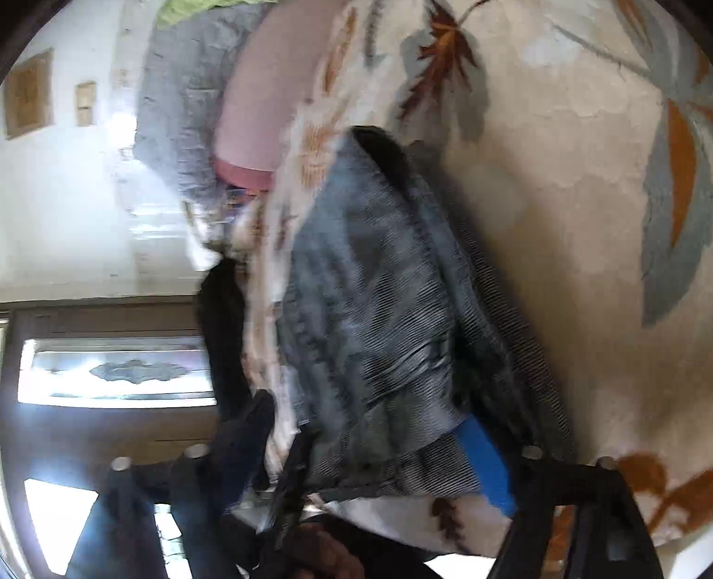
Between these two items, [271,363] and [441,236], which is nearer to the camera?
[441,236]

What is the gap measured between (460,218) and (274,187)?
546mm

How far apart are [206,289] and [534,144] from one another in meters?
0.908

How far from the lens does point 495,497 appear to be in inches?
2.35

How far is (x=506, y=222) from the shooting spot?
0.114 meters

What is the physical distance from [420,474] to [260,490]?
2.177ft

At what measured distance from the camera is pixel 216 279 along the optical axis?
86.2cm

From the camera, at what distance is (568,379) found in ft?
0.270

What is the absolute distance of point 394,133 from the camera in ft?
0.640

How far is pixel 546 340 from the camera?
0.094 meters

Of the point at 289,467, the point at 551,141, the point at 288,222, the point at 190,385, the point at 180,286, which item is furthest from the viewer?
the point at 180,286

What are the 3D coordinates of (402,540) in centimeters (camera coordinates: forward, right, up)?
(16.6, 3.7, -20.5)

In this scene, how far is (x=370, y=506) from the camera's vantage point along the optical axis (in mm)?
205

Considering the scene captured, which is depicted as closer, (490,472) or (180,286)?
(490,472)

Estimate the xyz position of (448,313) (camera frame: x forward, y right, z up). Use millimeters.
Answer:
(111, 37, -9)

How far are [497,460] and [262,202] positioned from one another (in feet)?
2.468

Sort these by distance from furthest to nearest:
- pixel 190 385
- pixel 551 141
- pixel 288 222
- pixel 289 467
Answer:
pixel 190 385 > pixel 288 222 > pixel 289 467 > pixel 551 141

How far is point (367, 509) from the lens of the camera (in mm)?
210

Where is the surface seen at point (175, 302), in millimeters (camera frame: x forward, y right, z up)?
(1252, -918, -49)

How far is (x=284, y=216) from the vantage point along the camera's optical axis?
18.86 inches

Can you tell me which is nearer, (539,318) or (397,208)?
(539,318)

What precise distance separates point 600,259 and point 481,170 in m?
0.074

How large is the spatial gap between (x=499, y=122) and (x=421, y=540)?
0.888ft
